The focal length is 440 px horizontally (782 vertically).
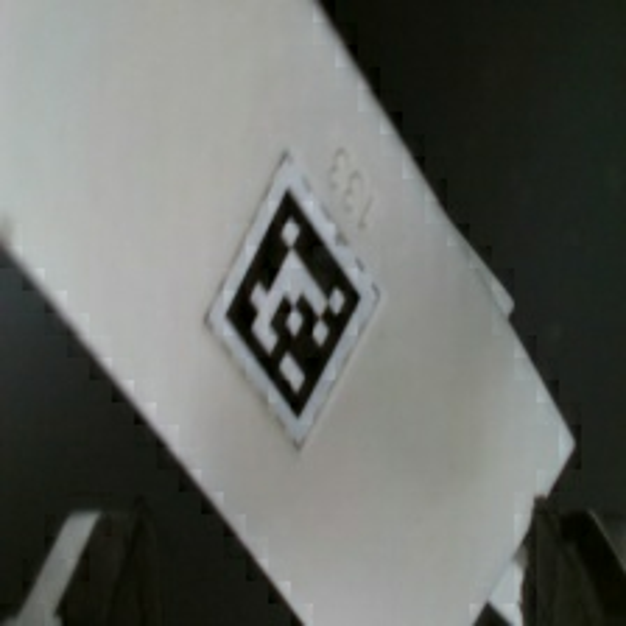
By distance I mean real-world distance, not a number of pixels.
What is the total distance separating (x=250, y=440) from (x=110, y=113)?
4.4 centimetres

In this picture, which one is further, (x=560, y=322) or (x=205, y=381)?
(x=560, y=322)

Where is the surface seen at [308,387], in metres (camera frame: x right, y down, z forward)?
(-0.002, 0.009, 0.092)

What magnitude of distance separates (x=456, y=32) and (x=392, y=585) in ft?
0.652

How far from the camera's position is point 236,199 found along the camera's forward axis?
0.086m

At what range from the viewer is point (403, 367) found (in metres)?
0.094

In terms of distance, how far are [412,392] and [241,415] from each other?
1.43 inches

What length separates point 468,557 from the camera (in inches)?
4.00

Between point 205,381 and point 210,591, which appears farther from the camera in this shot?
point 210,591

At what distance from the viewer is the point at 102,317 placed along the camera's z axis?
0.284 feet

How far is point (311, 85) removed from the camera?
8.4 centimetres

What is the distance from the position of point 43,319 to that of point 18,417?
4.0cm

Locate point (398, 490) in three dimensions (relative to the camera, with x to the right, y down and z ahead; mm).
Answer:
(18, 23, 98)

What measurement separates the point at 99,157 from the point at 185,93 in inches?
0.69

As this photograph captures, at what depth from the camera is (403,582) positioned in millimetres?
101

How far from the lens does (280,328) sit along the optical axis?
9.0 cm

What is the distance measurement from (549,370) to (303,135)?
0.251 meters

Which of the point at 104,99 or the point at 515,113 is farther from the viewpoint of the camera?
the point at 515,113

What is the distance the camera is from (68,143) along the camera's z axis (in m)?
0.082

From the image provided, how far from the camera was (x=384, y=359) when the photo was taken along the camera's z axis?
93mm

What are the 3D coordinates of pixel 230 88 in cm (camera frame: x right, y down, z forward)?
(-1.6, -2.3, 8.3)
